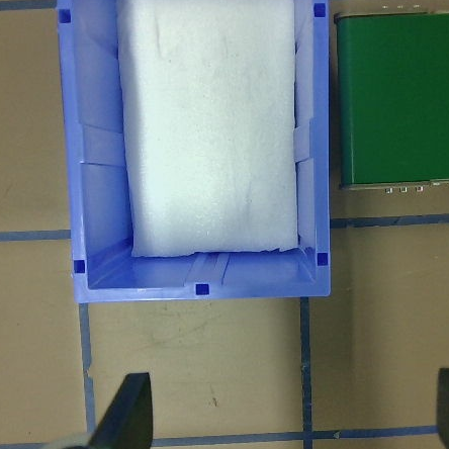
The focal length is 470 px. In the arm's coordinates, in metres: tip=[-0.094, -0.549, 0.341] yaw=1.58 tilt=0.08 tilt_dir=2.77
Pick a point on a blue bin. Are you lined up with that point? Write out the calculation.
Blue bin: pixel (106, 274)
Going straight down, the gripper lands at: (263, 268)
Gap right in the picture ≈ -0.136 m
Gap up in the picture ≈ -0.002 m
Picture right, in the arm's axes = (cos(yaw), sin(yaw)) = (cos(1.58), sin(1.58)) = (-0.009, 1.000)
Picture up, in the arm's axes = (-sin(yaw), cos(yaw)) = (-1.000, -0.009)
Move = gap right * picture right + gap up * picture up = -0.136 * (-0.009, 1.000) + (-0.002) * (-1.000, -0.009) = (0.003, -0.136) m
Goal = tip + move = (-0.094, -0.549) + (0.003, -0.136) = (-0.091, -0.685) m
Length of the move = sqrt(0.003^2 + (-0.136)^2) = 0.136 m
Lined up (within 0.02 m)? 0.136 >= 0.02, so no
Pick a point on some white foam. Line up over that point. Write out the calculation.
White foam: pixel (207, 54)
Going straight down, the gripper lands at: (263, 268)
Gap right in the picture ≈ -0.048 m
Gap up in the picture ≈ 0.203 m
Picture right, in the arm's axes = (cos(yaw), sin(yaw)) = (cos(1.58), sin(1.58)) = (-0.009, 1.000)
Picture up, in the arm's axes = (-sin(yaw), cos(yaw)) = (-1.000, -0.009)
Move = gap right * picture right + gap up * picture up = -0.048 * (-0.009, 1.000) + 0.203 * (-1.000, -0.009) = (-0.203, -0.050) m
Goal = tip + move = (-0.094, -0.549) + (-0.203, -0.050) = (-0.297, -0.599) m
Length of the move = sqrt((-0.203)^2 + (-0.050)^2) = 0.209 m
Lined up to begin with (within 0.02 m)? 0.209 >= 0.02, so no
